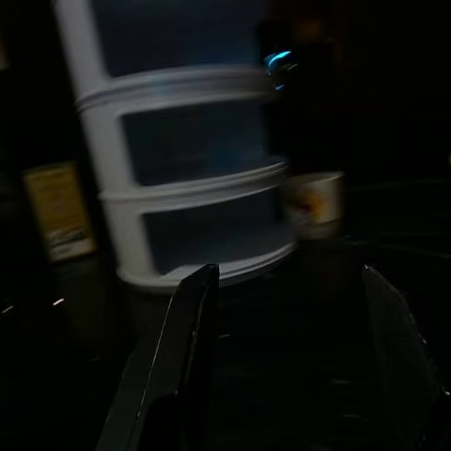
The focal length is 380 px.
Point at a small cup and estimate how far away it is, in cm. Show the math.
Position in the image: (313, 194)
Endpoints: (286, 205), (341, 205)
Span in the image = 341 - 286 = 55 px
Actual span ≈ 7.7 cm
Distance = focal length × actual span / span in the image = 380 × 7.7 / 55 = 53.2 cm
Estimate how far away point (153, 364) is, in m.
0.07
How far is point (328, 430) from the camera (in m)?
0.21
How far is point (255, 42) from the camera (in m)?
0.53
